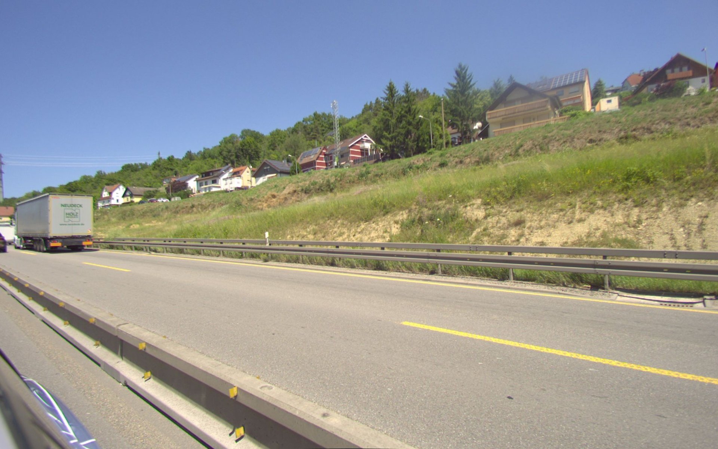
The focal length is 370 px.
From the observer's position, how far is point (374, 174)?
46704mm

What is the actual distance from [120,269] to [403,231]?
11.3 m

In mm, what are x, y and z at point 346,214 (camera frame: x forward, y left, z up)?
(20676, 413, 473)

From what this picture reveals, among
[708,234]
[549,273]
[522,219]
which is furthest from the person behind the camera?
[522,219]

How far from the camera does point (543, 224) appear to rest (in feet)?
43.7

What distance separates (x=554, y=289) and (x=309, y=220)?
52.4 feet

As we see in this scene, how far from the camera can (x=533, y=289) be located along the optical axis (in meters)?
8.12

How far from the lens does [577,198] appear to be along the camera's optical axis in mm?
13762

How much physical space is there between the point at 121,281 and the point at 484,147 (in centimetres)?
3461

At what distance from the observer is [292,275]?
11.5 m

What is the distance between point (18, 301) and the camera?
7749 mm

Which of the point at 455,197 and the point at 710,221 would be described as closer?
the point at 710,221

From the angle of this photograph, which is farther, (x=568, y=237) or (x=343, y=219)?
(x=343, y=219)

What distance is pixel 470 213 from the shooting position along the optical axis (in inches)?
623

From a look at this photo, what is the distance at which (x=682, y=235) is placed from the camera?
34.7 feet

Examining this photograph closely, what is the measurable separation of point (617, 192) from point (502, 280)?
717cm

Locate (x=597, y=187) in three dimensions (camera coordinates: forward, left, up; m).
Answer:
(13.64, -8.93, 1.27)

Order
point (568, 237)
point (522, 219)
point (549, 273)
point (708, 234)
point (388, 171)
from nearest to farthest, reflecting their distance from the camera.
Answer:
point (549, 273) → point (708, 234) → point (568, 237) → point (522, 219) → point (388, 171)

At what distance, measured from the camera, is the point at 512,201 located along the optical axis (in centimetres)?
1524

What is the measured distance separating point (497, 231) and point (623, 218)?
3882 mm

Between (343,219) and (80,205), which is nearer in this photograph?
(343,219)

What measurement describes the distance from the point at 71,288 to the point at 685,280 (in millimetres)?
14157

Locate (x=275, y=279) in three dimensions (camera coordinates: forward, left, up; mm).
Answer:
(10560, 2195, -1555)
